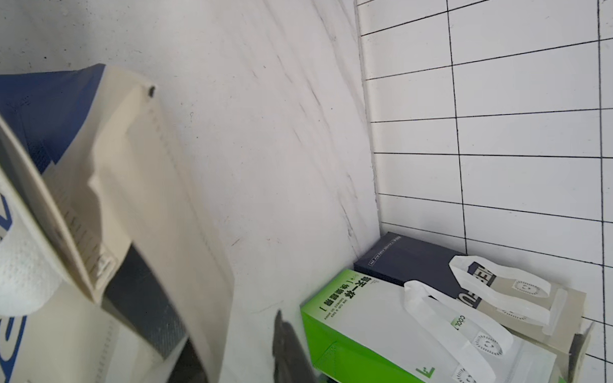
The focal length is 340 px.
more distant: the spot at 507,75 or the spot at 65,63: the spot at 507,75
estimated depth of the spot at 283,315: 20.2in
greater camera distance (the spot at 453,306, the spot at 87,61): the spot at 453,306
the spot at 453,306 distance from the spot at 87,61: 20.3in
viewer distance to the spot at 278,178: 19.7in
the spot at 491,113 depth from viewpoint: 22.2in
